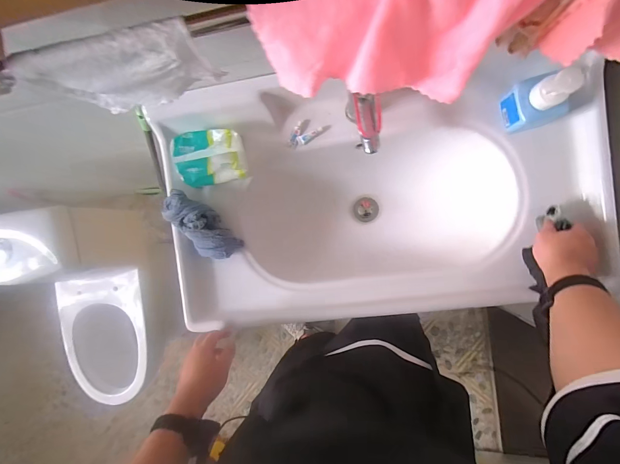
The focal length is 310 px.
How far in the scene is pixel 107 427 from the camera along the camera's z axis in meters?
1.442

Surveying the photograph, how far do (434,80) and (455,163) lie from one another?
35.4 cm

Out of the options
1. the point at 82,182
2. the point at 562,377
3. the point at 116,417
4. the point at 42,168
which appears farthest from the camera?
the point at 116,417

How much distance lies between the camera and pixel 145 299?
108.7cm

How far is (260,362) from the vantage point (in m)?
1.386

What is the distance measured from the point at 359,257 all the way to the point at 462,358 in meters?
0.884

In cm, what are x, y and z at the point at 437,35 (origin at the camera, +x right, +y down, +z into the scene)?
(12.4, -19.2, 30.5)

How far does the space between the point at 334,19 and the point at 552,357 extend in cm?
43.9

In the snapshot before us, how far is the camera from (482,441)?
1.277 metres

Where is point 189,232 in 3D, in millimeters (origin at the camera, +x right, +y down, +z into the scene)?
(-233, 2, 591)

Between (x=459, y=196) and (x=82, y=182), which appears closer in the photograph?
(x=459, y=196)

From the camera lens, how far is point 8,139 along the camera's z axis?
40.41 inches

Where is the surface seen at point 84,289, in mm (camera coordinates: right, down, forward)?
(-795, 204, 1066)

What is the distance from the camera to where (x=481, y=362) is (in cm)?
128.4

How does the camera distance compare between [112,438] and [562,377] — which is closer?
[562,377]

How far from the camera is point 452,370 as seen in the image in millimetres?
1291

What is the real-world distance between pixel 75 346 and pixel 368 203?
1.083m

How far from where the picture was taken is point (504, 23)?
27.9 cm

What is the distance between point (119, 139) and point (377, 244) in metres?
1.220

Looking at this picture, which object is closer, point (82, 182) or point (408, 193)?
point (408, 193)

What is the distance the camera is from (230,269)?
0.667 metres

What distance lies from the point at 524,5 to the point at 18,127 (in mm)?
1432

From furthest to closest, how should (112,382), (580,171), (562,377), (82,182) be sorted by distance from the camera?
1. (82,182)
2. (112,382)
3. (580,171)
4. (562,377)
